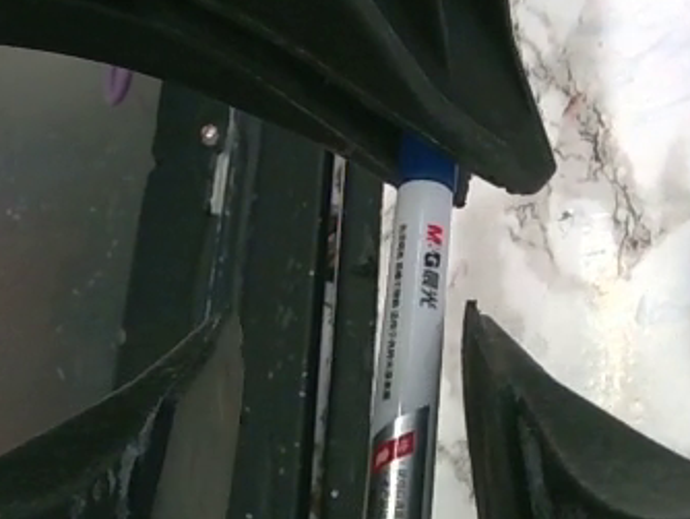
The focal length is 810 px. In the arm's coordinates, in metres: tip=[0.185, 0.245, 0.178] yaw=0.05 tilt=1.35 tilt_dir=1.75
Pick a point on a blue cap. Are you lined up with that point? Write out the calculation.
Blue cap: pixel (422, 162)
Going straight down, the gripper lands at: (607, 462)
Gap right in the image ≈ 0.020 m (as if seen from straight overhead; perspective puts the point's pixel left of the landing spot)
Gap up in the image ≈ 0.026 m
Image right, in the arm's axes = (cos(yaw), sin(yaw)) = (cos(0.05), sin(0.05)) = (0.999, 0.050)
Image up, in the arm's axes = (-sin(yaw), cos(yaw)) = (-0.050, 0.999)
Move = gap right * image right + gap up * image up = 0.020 * (0.999, 0.050) + 0.026 * (-0.050, 0.999) = (0.019, 0.027) m
New position = tip + move = (0.185, 0.245) + (0.019, 0.027) = (0.204, 0.272) m
Distance to move = sqrt(0.019^2 + 0.027^2) = 0.033 m
Lined up (within 0.02 m)? 0.033 >= 0.02, so no
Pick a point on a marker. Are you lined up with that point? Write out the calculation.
Marker: pixel (403, 431)
Going straight down, the gripper lands at: (607, 462)
Gap right in the image ≈ 0.017 m (as if seen from straight overhead; perspective puts the point's pixel left of the landing spot)
Gap up in the image ≈ -0.021 m (as if seen from straight overhead; perspective puts the point's pixel above the landing spot)
Image right, in the arm's axes = (cos(yaw), sin(yaw)) = (cos(0.05), sin(0.05)) = (0.999, 0.050)
Image up, in the arm's axes = (-sin(yaw), cos(yaw)) = (-0.050, 0.999)
Move = gap right * image right + gap up * image up = 0.017 * (0.999, 0.050) + (-0.021) * (-0.050, 0.999) = (0.018, -0.020) m
New position = tip + move = (0.185, 0.245) + (0.018, -0.020) = (0.203, 0.225) m
Distance to move = sqrt(0.018^2 + (-0.020)^2) = 0.027 m
Lined up (within 0.02 m)? 0.027 >= 0.02, so no
